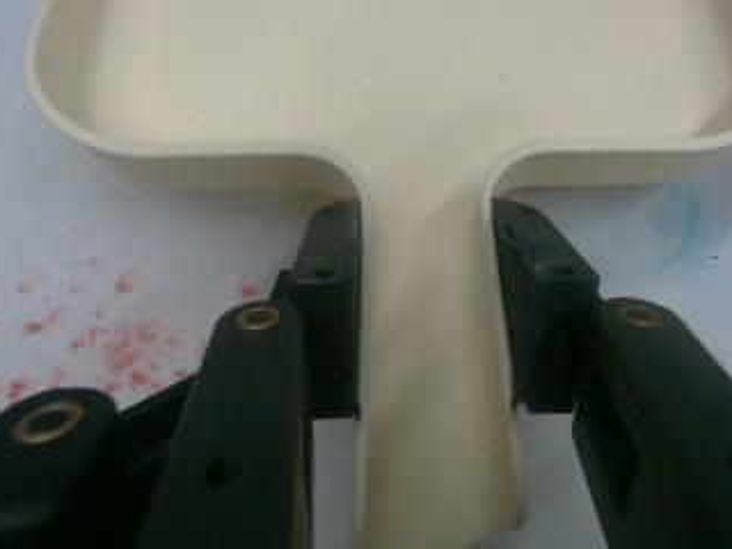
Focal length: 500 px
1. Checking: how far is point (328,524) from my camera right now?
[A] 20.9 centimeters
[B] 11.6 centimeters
[B]
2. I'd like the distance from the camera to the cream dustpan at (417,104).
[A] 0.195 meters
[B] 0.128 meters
[B]
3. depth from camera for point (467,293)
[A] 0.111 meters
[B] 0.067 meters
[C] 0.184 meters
[A]
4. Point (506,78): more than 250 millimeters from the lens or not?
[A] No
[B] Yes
[A]
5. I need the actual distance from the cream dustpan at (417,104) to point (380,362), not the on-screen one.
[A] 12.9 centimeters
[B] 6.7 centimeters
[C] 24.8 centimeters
[B]
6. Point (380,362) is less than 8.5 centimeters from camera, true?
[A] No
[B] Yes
[A]
